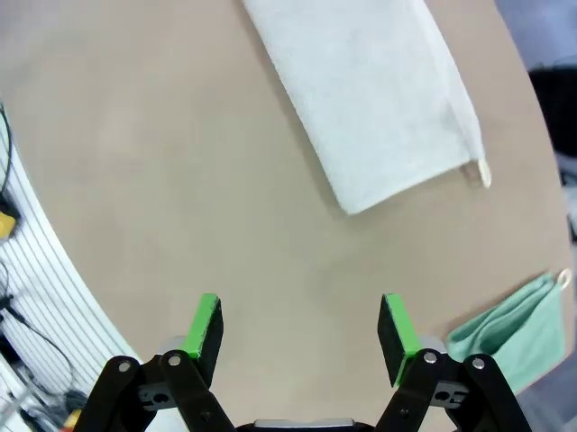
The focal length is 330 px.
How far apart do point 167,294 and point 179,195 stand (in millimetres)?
118

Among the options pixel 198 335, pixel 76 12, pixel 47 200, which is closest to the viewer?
pixel 198 335

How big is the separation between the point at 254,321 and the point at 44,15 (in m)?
0.474

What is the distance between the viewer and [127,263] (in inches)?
13.62

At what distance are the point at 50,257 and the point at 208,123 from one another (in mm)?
453

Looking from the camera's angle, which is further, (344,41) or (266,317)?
(266,317)

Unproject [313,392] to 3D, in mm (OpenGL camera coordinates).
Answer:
(31, -221, -387)

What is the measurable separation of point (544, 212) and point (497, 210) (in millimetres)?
81

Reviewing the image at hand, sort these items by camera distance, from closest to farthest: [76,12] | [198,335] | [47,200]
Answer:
[198,335] < [76,12] < [47,200]

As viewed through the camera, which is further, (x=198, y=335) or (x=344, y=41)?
(x=344, y=41)

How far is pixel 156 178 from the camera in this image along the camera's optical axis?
1.049ft

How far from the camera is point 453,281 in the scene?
34.3 centimetres

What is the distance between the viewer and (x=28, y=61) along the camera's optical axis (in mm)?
281

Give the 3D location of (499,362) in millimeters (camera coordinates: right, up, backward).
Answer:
(267, -177, -330)

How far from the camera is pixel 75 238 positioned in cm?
34.0

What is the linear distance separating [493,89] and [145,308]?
1.555ft

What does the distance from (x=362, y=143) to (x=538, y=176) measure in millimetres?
229

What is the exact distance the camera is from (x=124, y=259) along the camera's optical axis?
0.345 meters

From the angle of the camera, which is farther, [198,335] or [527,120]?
[527,120]

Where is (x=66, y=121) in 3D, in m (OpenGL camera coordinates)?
(-0.258, 0.118, -0.303)

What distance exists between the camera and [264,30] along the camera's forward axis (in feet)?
0.916

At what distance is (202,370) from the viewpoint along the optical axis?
4.01 inches

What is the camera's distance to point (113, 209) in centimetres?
32.9
